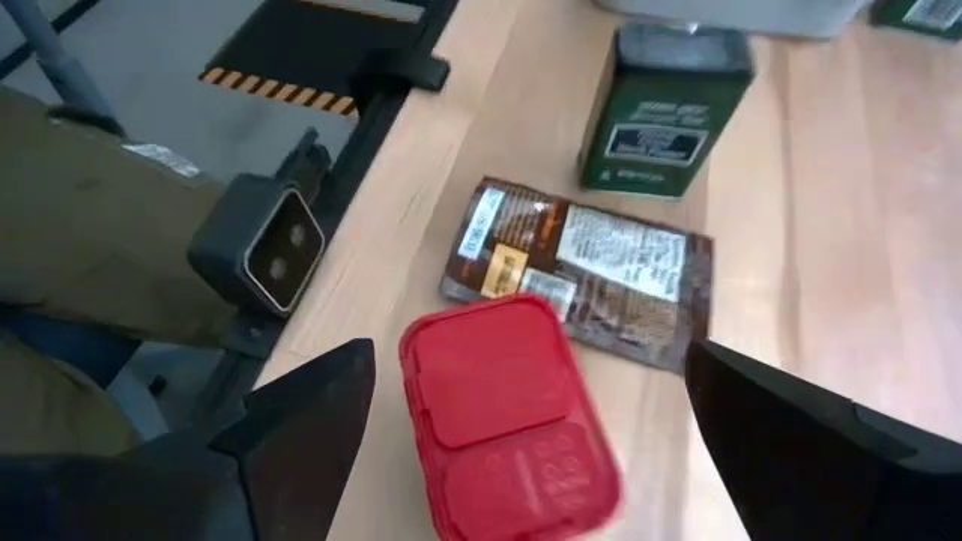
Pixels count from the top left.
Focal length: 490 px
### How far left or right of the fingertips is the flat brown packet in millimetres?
Right 36 millimetres.

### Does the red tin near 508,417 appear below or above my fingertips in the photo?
Below.

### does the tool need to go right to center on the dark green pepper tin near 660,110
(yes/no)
Yes.

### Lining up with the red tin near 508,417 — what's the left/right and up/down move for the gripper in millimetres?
Left 4 millimetres and down 23 millimetres.

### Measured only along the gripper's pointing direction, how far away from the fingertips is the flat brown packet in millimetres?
118 millimetres.

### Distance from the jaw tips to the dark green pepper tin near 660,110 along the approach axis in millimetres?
131 millimetres.

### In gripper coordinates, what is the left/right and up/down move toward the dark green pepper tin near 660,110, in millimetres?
Right 67 millimetres and up 48 millimetres.

